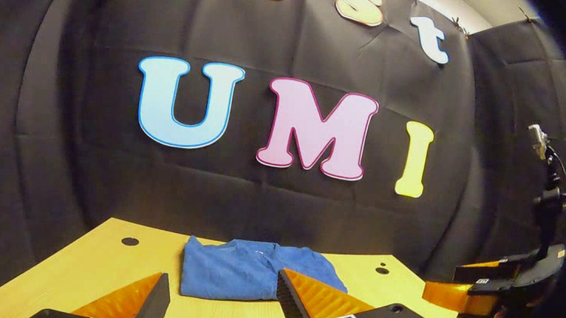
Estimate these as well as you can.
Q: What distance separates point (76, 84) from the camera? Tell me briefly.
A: The z-distance from the camera to point (76, 84) is 58.6 centimetres.
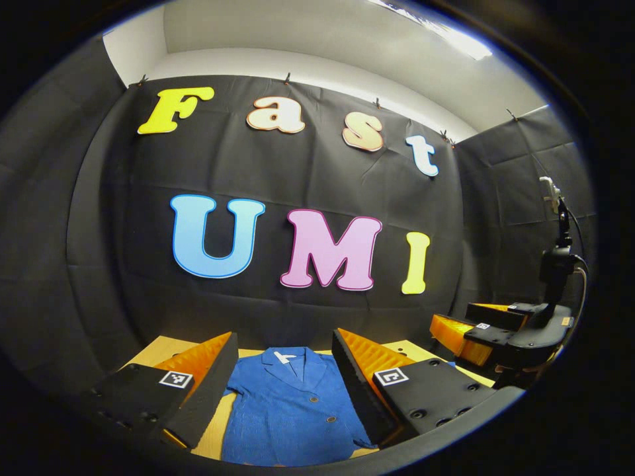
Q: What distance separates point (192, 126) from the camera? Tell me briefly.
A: The z-distance from the camera to point (192, 126) is 66.5 centimetres.
